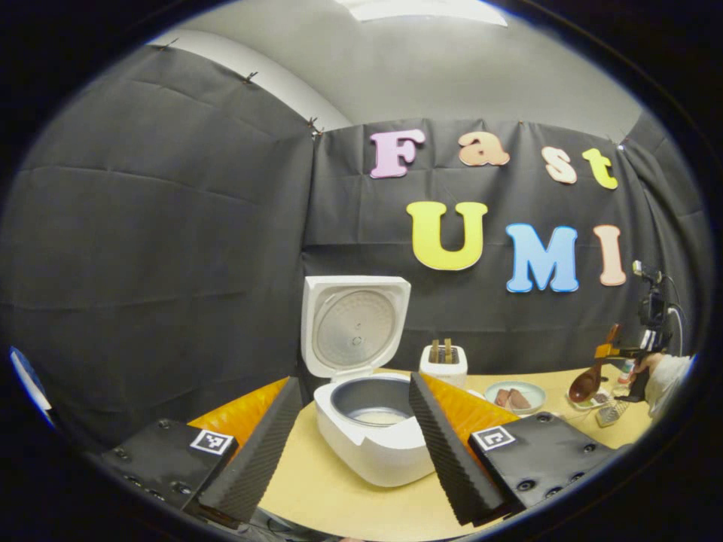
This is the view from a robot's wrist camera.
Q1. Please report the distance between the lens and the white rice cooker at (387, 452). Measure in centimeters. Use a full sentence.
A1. The white rice cooker at (387, 452) has a depth from the camera of 24.4 centimeters.

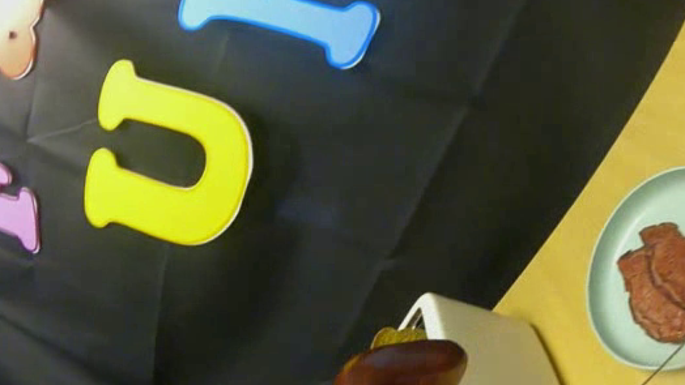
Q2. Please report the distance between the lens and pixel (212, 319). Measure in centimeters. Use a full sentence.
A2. Pixel (212, 319) has a depth from the camera of 83.8 centimeters.

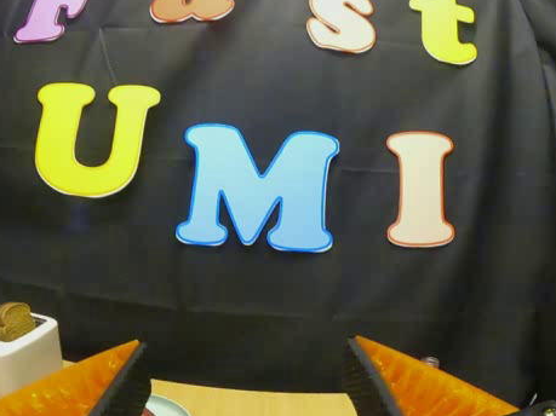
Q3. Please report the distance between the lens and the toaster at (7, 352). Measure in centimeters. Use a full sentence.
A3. The toaster at (7, 352) has a depth from the camera of 47.6 centimeters.

